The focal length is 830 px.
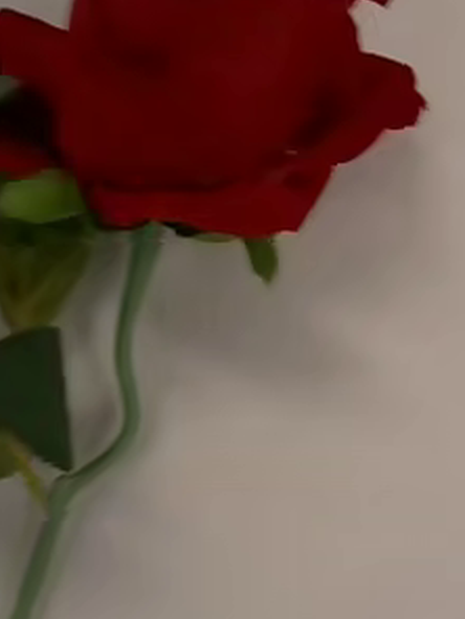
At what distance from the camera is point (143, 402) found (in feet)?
0.737

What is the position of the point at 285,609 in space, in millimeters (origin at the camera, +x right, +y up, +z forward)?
(15, -82, 221)

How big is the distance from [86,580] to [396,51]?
0.164m

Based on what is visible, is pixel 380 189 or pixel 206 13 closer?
pixel 206 13

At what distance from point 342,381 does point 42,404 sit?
80 millimetres

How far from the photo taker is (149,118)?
0.152 metres

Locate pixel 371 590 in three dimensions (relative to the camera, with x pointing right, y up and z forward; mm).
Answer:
(37, -75, 217)

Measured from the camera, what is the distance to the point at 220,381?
0.221 metres

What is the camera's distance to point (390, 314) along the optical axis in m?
0.215

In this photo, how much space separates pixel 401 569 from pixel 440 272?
7.8 cm

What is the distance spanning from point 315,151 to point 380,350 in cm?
7.3

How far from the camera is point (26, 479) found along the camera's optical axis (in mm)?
229

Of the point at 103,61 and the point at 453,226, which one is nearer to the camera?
the point at 103,61

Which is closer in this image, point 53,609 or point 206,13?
point 206,13

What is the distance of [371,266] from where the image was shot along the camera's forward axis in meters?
0.215

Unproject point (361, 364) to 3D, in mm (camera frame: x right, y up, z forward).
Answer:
(33, -15, 216)

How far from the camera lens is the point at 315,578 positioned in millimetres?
219

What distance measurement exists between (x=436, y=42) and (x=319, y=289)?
2.61 inches

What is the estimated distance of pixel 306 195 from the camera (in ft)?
0.515

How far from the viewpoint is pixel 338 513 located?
21.8cm
